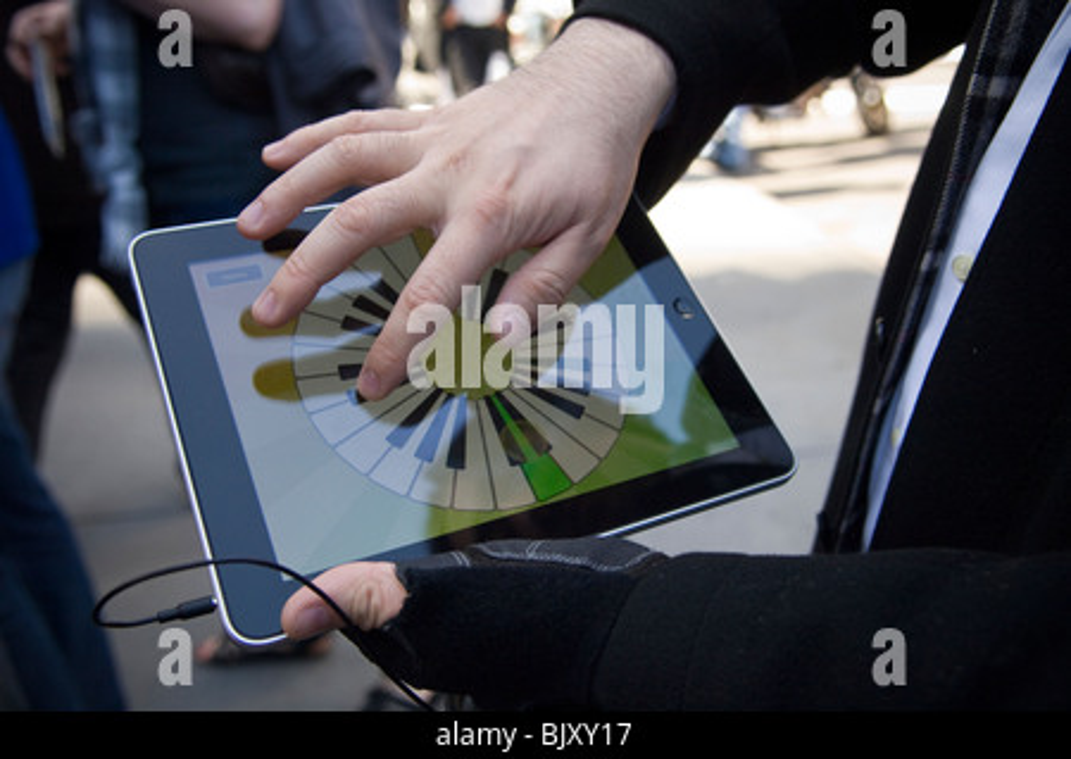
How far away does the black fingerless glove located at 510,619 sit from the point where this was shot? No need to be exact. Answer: Approx. 53 centimeters
